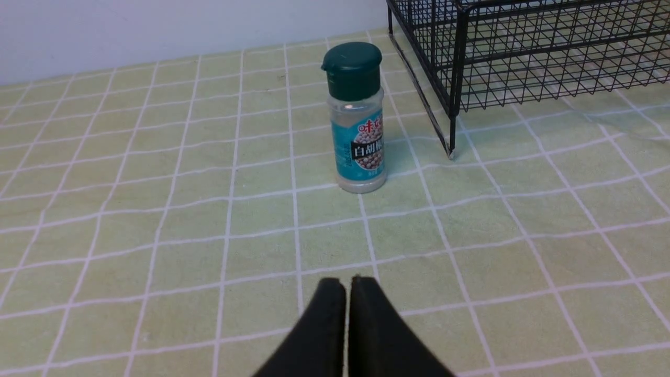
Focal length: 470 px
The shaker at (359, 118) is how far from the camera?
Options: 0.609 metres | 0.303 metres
0.303 metres
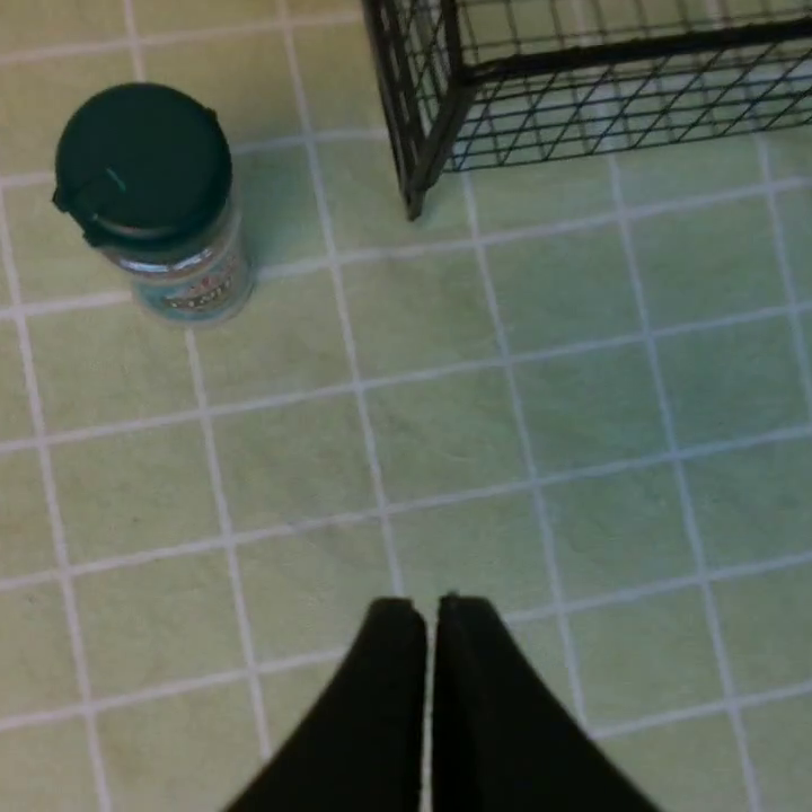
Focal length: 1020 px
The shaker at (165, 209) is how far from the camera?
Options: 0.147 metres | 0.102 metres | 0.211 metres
0.211 metres
